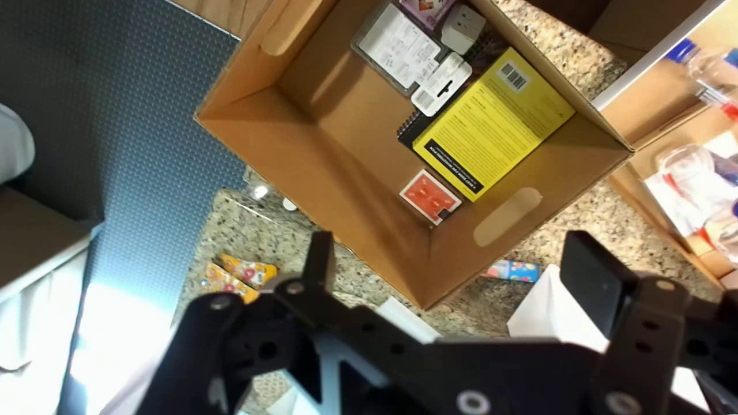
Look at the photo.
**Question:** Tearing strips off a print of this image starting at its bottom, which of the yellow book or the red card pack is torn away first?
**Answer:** the red card pack

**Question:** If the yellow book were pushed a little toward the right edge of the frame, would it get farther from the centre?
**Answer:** yes

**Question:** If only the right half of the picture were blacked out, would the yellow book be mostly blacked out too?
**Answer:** yes

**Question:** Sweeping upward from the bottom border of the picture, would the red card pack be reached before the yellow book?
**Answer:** yes

